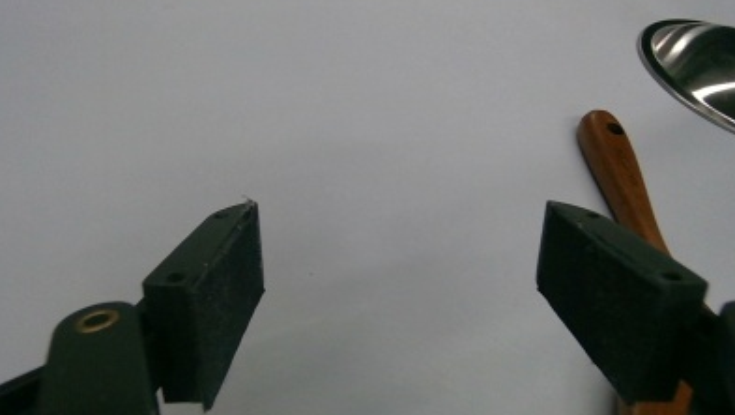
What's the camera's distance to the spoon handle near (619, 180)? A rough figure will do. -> Approx. 19 cm
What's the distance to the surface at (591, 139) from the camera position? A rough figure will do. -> Approx. 21 cm
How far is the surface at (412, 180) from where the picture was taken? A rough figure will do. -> Approx. 19 cm
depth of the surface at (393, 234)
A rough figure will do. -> Approx. 17 cm
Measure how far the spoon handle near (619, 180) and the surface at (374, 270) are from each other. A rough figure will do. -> Approx. 13 cm
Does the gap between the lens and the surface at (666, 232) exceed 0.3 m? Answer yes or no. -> No
